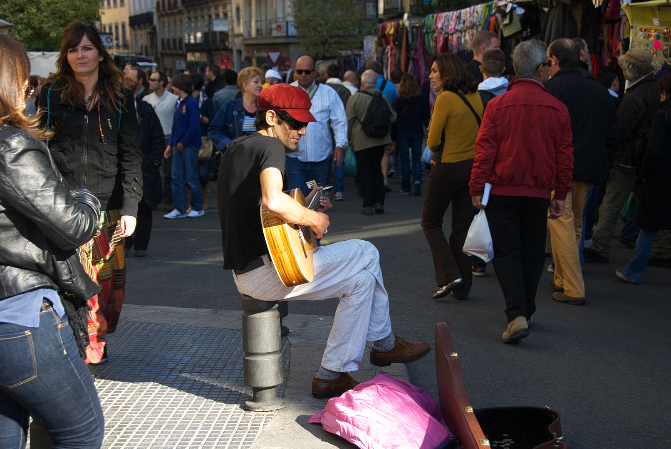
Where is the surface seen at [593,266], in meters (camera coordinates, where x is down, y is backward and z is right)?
(0.44, -6.55, 2.72)

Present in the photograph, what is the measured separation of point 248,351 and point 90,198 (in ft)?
4.26

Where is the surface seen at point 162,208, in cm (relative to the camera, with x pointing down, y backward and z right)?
(-28, -1055, -295)

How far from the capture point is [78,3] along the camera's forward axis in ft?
114

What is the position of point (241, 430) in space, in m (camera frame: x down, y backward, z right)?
(1.00, -3.00, -0.45)

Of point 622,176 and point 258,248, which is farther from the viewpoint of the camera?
point 622,176

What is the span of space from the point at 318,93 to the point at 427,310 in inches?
124

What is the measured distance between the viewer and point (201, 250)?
24.7 ft

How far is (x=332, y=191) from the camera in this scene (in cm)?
1103

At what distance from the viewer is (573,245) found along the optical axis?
5.27 m

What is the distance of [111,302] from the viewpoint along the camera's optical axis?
12.3 feet

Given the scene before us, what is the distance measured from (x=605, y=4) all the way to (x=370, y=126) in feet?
11.6

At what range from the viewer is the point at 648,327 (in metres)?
4.77

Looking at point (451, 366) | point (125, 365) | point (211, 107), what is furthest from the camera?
point (211, 107)

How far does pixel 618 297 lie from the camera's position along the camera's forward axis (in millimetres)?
5512

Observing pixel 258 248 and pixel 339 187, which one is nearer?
pixel 258 248

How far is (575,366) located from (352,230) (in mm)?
4573

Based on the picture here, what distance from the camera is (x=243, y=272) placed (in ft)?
10.4

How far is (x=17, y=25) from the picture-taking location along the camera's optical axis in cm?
3269

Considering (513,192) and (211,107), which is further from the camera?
(211,107)

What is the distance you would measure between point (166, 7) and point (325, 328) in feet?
232

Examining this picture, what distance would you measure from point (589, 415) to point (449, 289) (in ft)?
6.50

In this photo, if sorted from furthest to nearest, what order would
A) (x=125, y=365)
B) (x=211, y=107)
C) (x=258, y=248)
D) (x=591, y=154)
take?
(x=211, y=107), (x=591, y=154), (x=125, y=365), (x=258, y=248)
